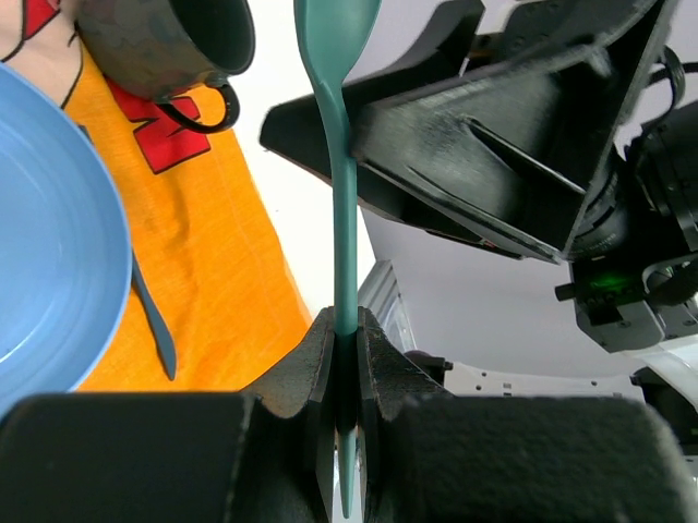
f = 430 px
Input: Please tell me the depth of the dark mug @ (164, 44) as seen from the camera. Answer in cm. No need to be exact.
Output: 27 centimetres
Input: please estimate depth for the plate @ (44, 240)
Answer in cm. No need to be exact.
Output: 25 centimetres
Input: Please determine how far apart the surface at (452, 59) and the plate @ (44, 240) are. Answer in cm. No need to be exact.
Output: 24 centimetres
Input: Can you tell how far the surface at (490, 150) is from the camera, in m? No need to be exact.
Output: 0.12 metres
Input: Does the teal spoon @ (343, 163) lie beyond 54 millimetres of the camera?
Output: yes
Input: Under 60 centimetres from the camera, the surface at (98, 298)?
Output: yes
